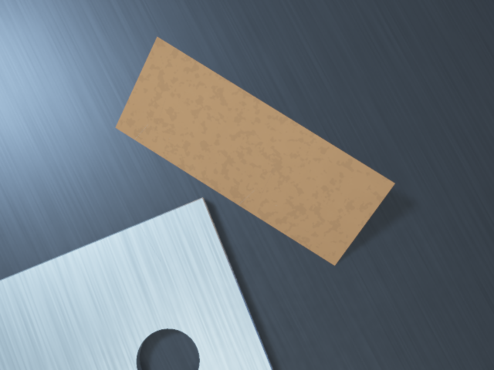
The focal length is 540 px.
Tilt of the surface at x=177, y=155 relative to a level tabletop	27°
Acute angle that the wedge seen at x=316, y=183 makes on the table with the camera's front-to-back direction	59°
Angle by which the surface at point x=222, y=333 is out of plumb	90°
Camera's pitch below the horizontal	85°
